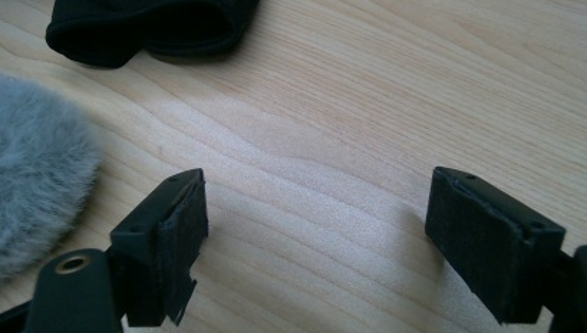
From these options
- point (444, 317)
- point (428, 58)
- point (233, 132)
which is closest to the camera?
point (444, 317)

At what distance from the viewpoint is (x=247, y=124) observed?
0.419ft

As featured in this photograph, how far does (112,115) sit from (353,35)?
0.386 ft

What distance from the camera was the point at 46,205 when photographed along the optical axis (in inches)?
3.74

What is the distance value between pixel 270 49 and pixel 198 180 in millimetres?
91

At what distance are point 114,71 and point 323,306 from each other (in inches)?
5.25

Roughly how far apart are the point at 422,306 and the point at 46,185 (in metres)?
0.123

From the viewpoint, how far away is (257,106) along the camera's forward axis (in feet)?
0.432

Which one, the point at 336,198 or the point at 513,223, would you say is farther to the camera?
the point at 336,198

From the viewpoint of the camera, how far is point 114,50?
13.9 cm

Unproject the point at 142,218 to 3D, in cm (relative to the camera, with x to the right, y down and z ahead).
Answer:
(-3.0, 1.0, 6.1)

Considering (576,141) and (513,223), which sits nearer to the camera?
(513,223)

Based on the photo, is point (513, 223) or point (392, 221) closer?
point (513, 223)

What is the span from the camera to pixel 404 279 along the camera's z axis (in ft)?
0.331

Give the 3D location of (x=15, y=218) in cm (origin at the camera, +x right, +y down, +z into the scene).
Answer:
(-8.1, 1.5, 8.9)

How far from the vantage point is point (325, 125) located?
128mm

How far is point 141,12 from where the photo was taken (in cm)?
12.2

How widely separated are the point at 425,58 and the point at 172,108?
11.8 centimetres

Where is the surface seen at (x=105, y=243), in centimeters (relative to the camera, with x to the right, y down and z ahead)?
(-6.3, 2.6, 10.3)

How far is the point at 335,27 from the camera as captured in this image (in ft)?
0.516

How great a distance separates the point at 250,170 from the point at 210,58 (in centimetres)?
6.3

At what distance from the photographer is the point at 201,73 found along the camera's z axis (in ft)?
0.460

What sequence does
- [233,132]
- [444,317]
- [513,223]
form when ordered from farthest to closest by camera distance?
[233,132] > [444,317] > [513,223]
